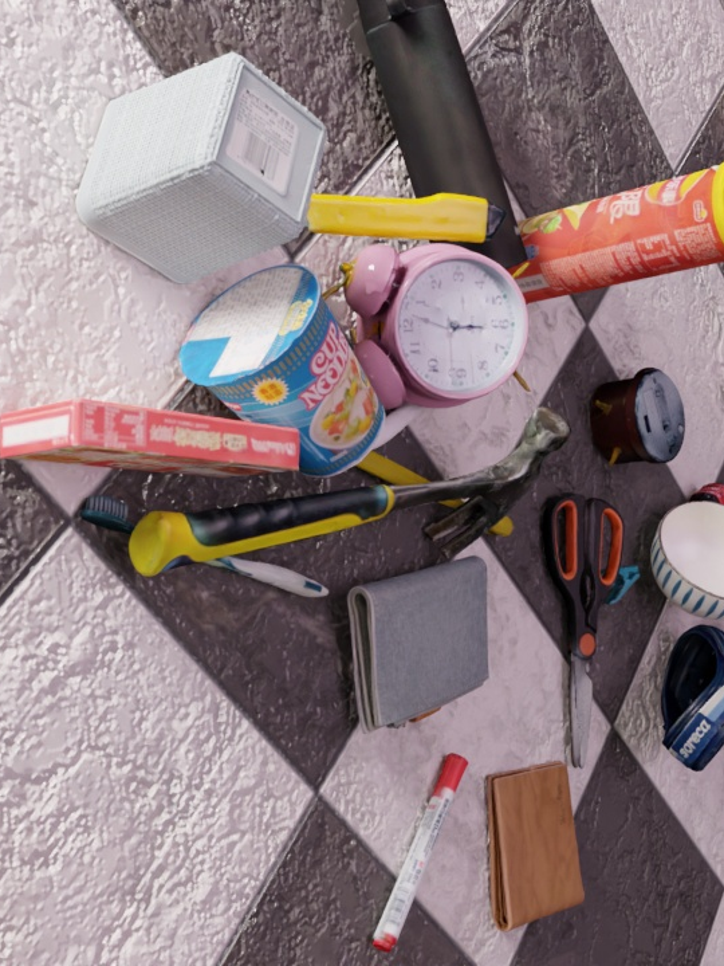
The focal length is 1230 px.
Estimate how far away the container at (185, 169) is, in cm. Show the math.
Opposite edges: (85, 168), (318, 168)
Actual span across the view: about 13.4 cm
Span in pixels = 318 - 85 = 233 px
Depth = focal length * actual span / span in pixels = 1230 * 13.4 / 233 = 70.7 cm
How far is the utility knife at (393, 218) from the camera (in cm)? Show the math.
Opposite edges: (307, 209), (502, 218)
Actual span across the view: about 13.5 cm
Span in pixels = sqrt((502 - 307)^2 + (218 - 209)^2) = 195 px
Depth = focal length * actual span / span in pixels = 1230 * 13.5 / 195 = 85.2 cm
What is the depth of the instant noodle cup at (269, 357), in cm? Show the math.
Opposite edges: (210, 301), (376, 438)
Actual span across the view: about 13.3 cm
Span in pixels = sqrt((376 - 210)^2 + (438 - 301)^2) = 215 px
Depth = focal length * actual span / span in pixels = 1230 * 13.3 / 215 = 76.1 cm
